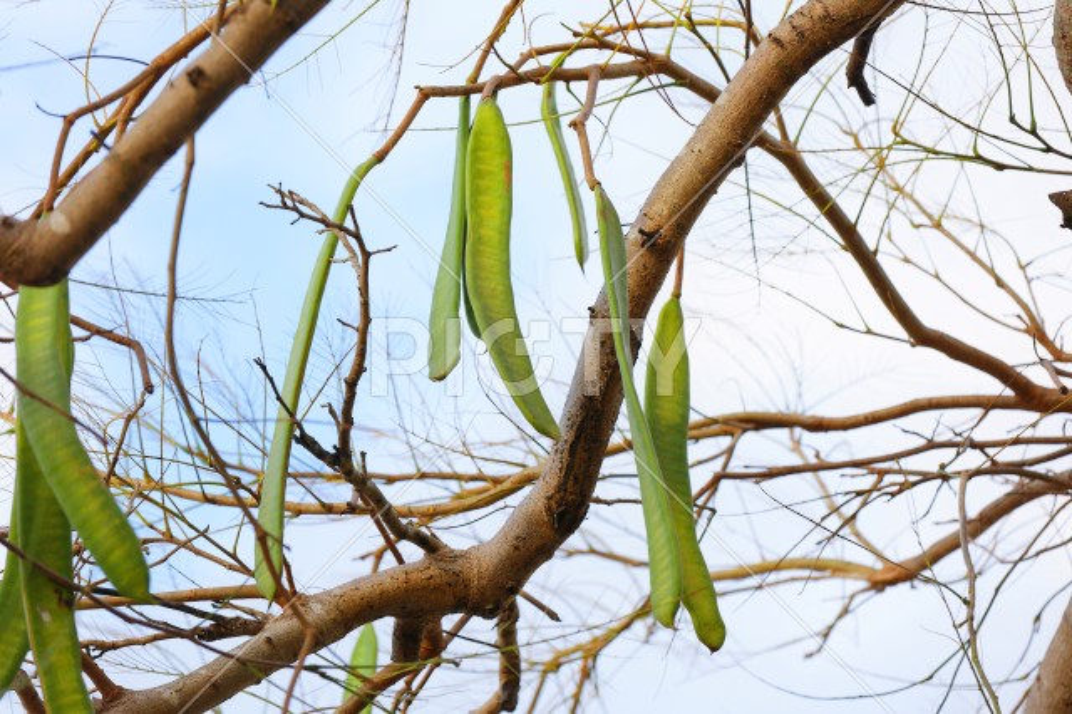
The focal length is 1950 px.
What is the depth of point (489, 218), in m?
1.936
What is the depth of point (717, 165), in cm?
222.5
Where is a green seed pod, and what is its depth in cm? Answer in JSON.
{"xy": [290, 398], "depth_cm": 195.2}
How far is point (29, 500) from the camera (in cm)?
185.0
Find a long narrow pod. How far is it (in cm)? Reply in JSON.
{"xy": [639, 426], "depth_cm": 180.5}
